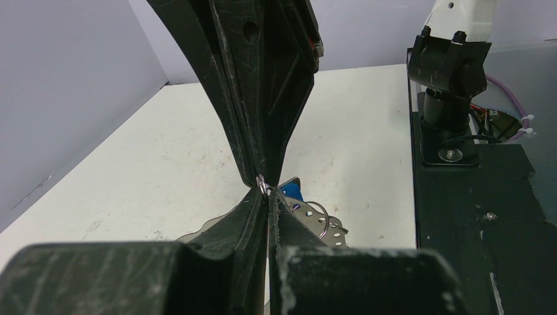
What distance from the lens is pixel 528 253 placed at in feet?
0.95

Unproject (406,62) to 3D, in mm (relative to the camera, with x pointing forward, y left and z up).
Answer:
(691, -318, 241)

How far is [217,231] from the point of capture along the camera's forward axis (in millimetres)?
86

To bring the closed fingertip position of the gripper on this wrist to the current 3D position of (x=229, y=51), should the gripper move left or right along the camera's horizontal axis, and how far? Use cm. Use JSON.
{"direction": "left", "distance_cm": 1.8}

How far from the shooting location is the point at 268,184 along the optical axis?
0.15m

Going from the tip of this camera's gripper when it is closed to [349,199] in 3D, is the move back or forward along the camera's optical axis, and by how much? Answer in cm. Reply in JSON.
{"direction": "forward", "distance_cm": 24.6}

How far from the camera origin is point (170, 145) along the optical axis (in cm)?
61.9

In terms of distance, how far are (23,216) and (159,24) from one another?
598 mm

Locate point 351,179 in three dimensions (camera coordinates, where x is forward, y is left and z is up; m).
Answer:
(0.423, -0.110, -0.027)

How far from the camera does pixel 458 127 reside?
42.7 centimetres

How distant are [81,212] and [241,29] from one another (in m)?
0.54

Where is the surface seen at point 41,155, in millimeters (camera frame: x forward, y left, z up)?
(623, 523, 13)

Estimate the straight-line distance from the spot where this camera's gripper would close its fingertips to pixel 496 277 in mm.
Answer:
276

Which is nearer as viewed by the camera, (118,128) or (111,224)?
(111,224)

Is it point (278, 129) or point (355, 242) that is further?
point (355, 242)

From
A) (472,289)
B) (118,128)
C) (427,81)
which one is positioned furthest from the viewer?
(118,128)

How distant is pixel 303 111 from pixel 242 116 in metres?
0.46

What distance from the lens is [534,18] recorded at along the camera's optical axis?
0.57 m

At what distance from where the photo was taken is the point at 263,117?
0.14 m

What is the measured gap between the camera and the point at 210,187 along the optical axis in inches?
19.00

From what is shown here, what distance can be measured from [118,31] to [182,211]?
0.61 metres

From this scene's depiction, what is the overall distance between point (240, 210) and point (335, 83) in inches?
23.56

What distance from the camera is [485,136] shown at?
1.341 feet

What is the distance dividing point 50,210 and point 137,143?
21.3 cm

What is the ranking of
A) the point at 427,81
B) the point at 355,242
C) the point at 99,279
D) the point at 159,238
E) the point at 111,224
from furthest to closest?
the point at 111,224
the point at 159,238
the point at 427,81
the point at 355,242
the point at 99,279

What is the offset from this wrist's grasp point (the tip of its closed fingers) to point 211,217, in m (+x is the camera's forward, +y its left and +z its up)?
(0.282, 0.094, -0.069)

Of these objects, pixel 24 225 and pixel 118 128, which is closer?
pixel 24 225
